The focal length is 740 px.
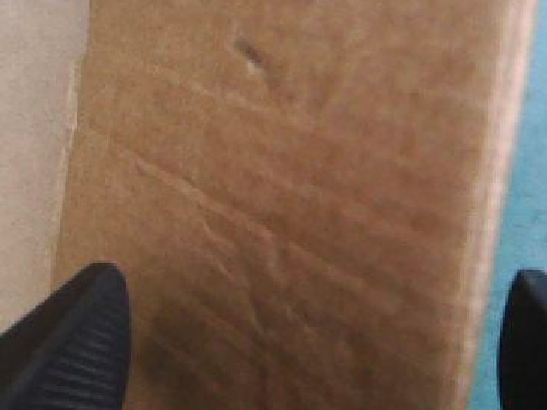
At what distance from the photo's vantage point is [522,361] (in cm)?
11.2

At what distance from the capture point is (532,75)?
0.579 ft

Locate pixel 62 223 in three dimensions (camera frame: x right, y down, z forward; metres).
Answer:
(-0.052, 0.004, 0.187)

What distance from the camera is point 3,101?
19.0 cm

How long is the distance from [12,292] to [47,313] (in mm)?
107

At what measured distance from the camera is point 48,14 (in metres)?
0.184

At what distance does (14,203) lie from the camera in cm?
19.7

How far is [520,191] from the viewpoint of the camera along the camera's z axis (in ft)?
0.603

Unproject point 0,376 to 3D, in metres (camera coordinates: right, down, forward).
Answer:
(-0.031, 0.019, 0.088)

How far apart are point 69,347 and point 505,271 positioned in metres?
0.124

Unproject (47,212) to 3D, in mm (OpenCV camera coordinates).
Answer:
(-58, 2, 197)

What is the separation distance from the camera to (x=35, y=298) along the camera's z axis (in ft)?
0.664

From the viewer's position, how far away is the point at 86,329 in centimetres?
10.4

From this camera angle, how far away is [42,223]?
0.197 meters
